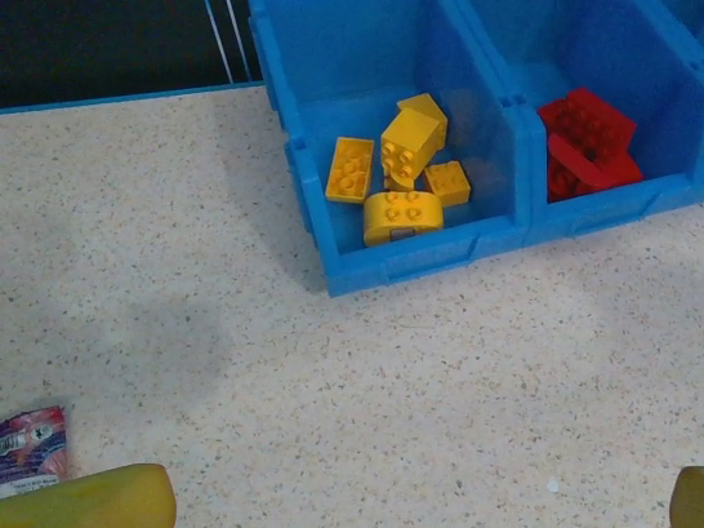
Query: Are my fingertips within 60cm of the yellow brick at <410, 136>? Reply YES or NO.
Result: YES
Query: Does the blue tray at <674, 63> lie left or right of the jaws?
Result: right
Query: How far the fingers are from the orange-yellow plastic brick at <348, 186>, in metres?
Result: 0.357m
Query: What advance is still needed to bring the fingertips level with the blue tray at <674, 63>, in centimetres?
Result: 35.4cm
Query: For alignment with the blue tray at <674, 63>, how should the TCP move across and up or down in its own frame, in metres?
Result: right: 0.190m; up: 0.067m
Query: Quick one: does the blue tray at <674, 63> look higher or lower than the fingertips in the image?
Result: higher
